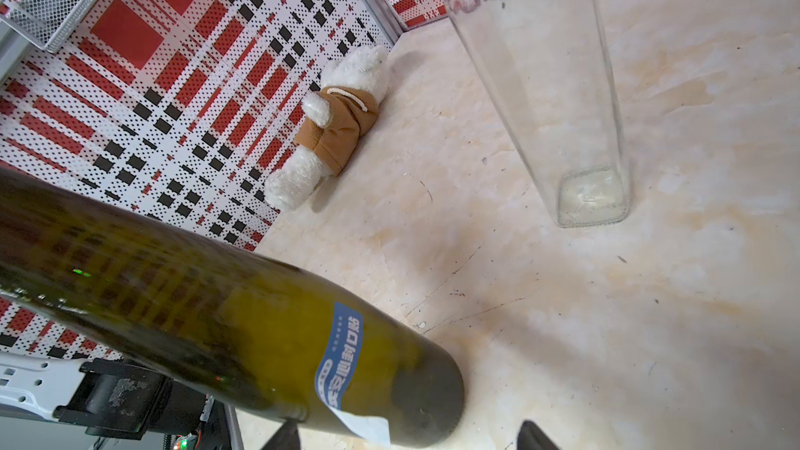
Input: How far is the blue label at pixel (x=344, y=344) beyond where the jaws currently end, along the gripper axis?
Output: 6.7 cm
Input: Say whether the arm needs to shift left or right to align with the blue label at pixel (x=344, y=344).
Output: left
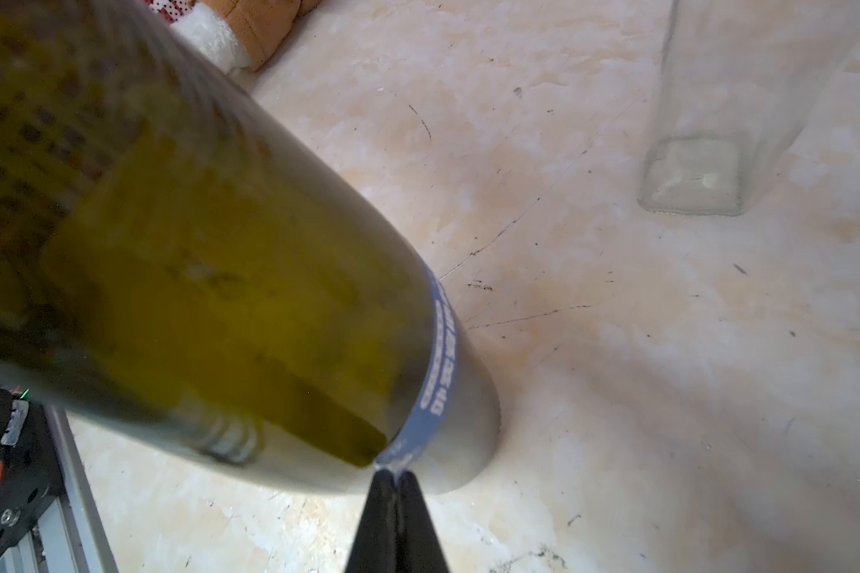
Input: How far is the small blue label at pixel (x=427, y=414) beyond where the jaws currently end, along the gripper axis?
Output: 1.4 cm
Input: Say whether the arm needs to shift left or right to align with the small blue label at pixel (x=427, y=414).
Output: right
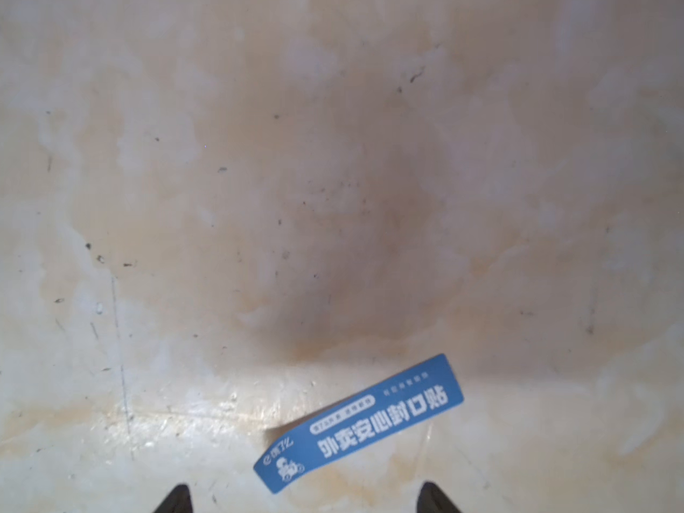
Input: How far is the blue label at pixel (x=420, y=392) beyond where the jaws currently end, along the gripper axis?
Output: 4.4 cm
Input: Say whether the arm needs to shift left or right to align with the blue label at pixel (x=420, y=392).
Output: right
